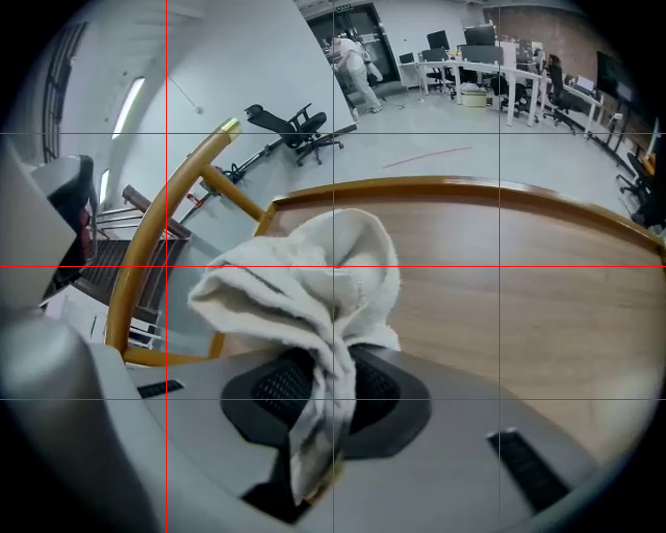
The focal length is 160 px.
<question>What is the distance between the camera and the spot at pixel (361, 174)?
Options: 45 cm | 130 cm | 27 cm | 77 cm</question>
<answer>130 cm</answer>
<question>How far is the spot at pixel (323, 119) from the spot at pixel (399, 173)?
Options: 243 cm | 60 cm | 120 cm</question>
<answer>120 cm</answer>
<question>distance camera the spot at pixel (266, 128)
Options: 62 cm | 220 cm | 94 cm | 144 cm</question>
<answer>144 cm</answer>
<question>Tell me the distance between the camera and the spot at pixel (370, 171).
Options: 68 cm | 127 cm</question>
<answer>127 cm</answer>
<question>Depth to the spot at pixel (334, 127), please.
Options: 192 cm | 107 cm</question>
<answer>192 cm</answer>
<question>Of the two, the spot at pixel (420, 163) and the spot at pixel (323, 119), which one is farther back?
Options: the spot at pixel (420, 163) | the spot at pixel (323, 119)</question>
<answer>the spot at pixel (323, 119)</answer>
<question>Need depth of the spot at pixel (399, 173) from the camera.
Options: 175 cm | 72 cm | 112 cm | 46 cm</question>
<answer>112 cm</answer>
